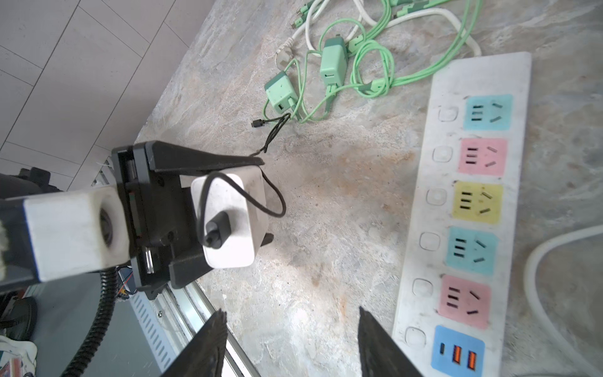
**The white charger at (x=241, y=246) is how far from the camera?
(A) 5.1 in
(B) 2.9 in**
A

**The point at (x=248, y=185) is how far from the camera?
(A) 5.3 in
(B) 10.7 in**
A

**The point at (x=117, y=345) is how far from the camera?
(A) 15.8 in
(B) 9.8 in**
A

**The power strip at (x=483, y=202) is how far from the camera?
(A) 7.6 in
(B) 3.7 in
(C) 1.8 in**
A

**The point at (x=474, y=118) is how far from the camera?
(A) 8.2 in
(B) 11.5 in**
A

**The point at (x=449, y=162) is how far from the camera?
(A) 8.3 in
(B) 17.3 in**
A

